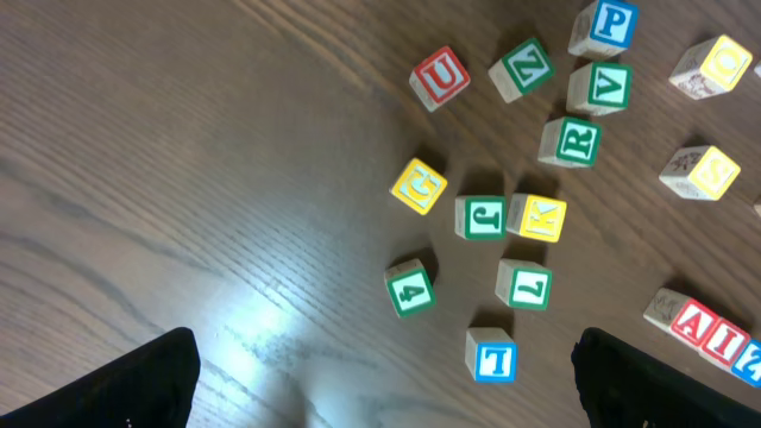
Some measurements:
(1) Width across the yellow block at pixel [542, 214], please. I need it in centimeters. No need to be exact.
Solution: I'd estimate 3 cm.
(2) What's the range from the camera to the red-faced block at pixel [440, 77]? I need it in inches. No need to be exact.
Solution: Estimated at 10 in.
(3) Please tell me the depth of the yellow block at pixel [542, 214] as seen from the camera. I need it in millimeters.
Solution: I'd estimate 275 mm.
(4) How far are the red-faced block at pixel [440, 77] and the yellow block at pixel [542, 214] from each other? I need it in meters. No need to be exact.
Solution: I'd say 0.12 m.
